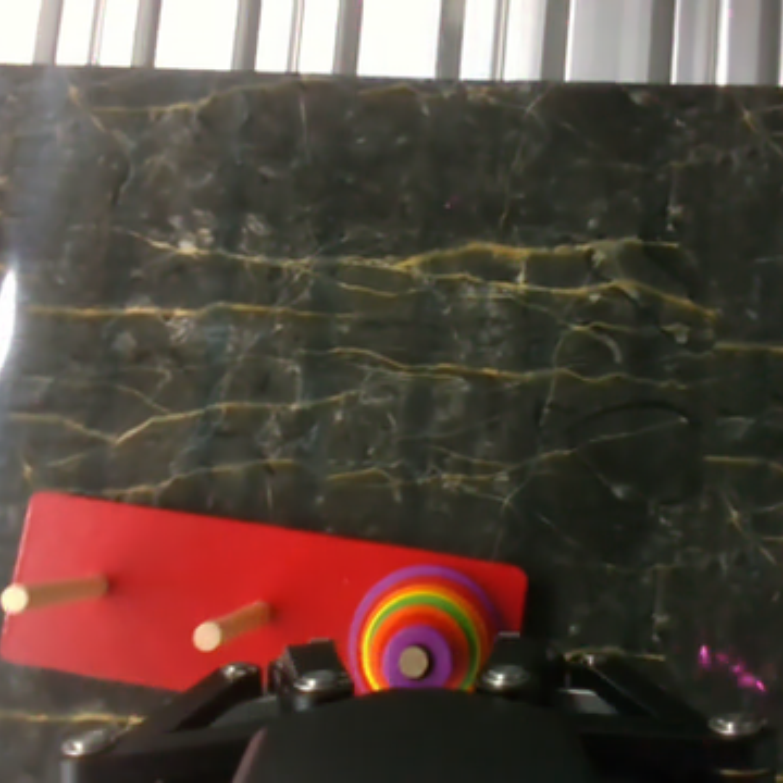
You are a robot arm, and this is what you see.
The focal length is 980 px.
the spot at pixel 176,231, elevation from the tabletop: 0 millimeters
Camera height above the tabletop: 356 millimeters
